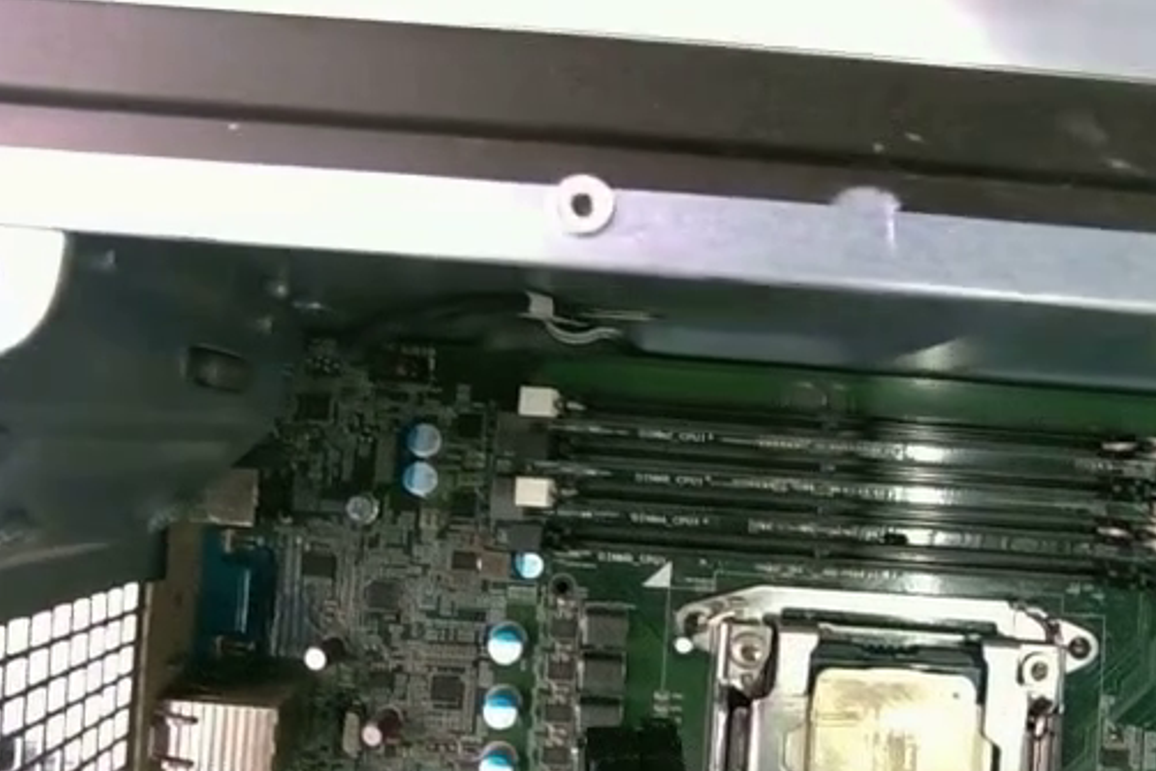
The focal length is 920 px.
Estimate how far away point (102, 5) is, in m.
0.07
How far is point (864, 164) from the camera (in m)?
0.07
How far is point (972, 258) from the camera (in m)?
0.07
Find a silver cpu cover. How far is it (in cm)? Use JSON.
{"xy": [899, 716], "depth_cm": 21.1}
